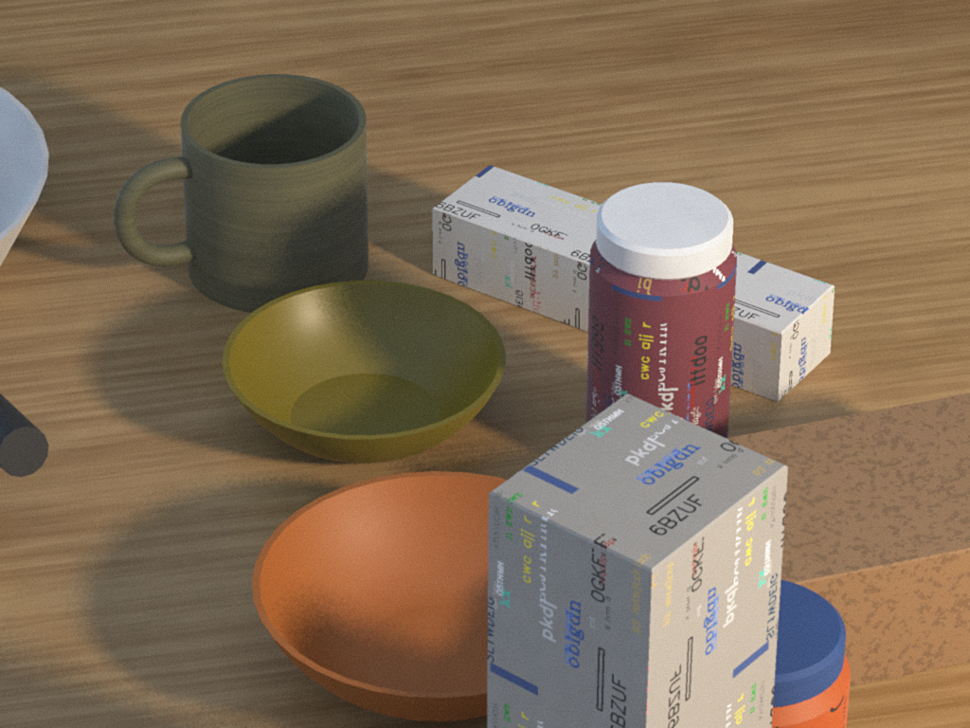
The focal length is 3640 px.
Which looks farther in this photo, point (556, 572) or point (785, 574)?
point (785, 574)

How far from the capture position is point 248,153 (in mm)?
1719

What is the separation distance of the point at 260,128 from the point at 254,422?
0.17m

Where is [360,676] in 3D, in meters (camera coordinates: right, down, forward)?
(-0.050, 0.124, 1.452)

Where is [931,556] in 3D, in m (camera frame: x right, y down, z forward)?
(0.175, 0.076, 1.429)

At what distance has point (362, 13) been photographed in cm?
191.3

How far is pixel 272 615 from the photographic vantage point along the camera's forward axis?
1440 mm

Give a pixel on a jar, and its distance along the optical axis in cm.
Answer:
[662, 303], 150.2 cm

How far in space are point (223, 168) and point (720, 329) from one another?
0.26 meters

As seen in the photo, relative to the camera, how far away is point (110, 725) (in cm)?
143.3

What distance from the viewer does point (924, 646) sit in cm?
145.4

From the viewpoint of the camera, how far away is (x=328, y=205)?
165.3 centimetres

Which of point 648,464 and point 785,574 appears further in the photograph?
point 785,574

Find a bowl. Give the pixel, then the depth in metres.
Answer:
(364,369), 1.630 metres

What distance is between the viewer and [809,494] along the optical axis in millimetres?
1463

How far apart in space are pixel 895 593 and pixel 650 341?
158 mm

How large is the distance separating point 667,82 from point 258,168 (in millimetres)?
301

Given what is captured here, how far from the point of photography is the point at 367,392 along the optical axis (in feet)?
5.30

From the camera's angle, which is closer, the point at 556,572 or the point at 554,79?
the point at 556,572
